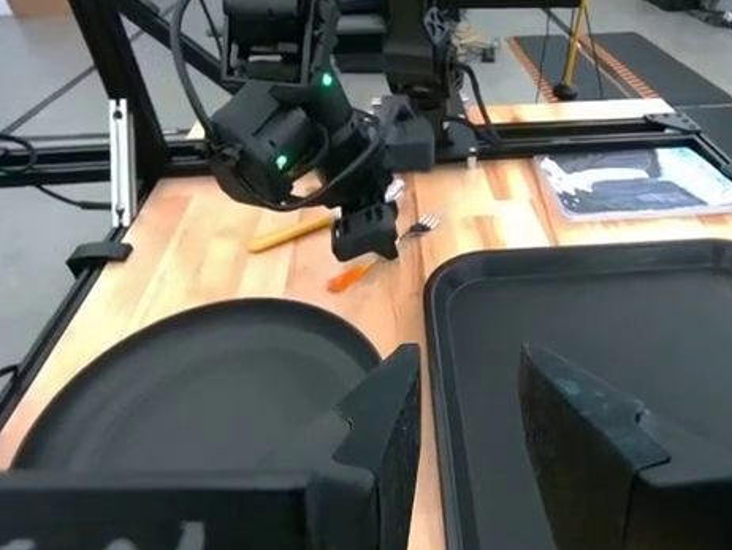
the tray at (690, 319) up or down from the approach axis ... down
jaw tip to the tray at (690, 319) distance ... 43.0 centimetres
